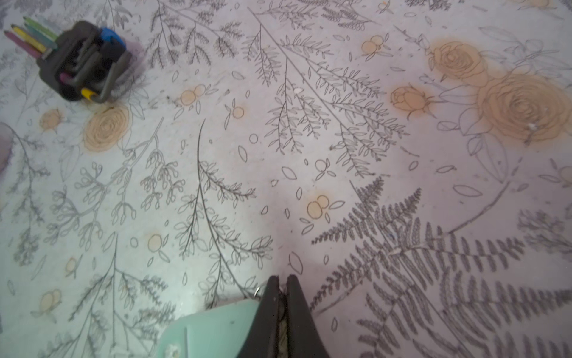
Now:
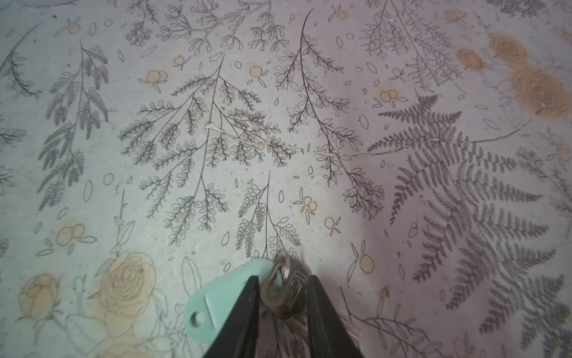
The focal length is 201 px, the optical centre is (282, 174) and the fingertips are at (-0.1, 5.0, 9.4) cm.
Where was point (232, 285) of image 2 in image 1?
out of view
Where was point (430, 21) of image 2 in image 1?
[345, 68]
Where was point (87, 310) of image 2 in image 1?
out of view
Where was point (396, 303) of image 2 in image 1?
out of view
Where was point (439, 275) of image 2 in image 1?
out of view
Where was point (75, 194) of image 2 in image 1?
out of view
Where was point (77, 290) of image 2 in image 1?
out of view
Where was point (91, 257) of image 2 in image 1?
out of view
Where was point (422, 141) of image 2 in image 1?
[378, 262]
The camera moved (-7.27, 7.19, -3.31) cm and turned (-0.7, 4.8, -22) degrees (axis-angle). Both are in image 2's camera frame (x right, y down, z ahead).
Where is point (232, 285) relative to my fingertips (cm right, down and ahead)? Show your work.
In image 1: out of view, so can't triangulate
Depth by eye ≈ 10.0 cm
Right of the camera ≈ -2.5 cm
Down from the camera ≈ 5.2 cm
From the fingertips = (right, down, depth) − fingertips = (-2.5, 5.2, 10.0) − (-0.1, 5.0, 9.4) = (-2.4, 0.2, 0.6) cm
Between the fingers? maybe
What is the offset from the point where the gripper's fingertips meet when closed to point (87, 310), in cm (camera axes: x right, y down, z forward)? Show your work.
In image 1: out of view, so can't triangulate
Depth by eye ≈ 9.5 cm
Right of the camera ≈ -9.3 cm
Down from the camera ≈ 6.1 cm
From the fingertips = (right, down, depth) − fingertips = (-9.3, 6.1, 9.5) − (-0.1, 5.0, 9.4) = (-9.2, 1.1, 0.1) cm
Between the fingers? no
